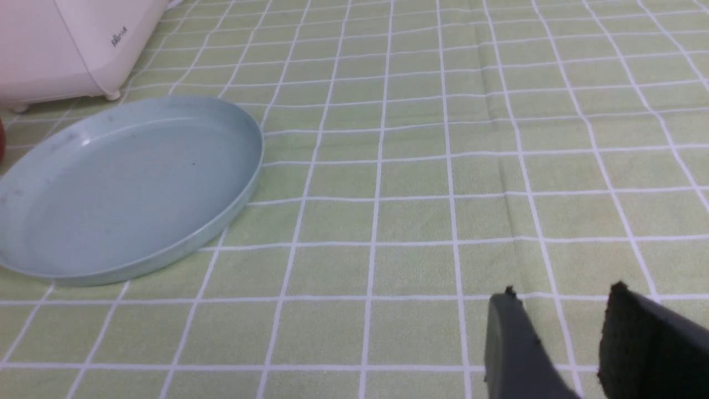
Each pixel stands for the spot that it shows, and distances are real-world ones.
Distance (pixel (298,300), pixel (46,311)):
14.9 cm
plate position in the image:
(127,183)
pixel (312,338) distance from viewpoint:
25.3 cm
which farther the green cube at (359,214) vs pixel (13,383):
No green cube in view
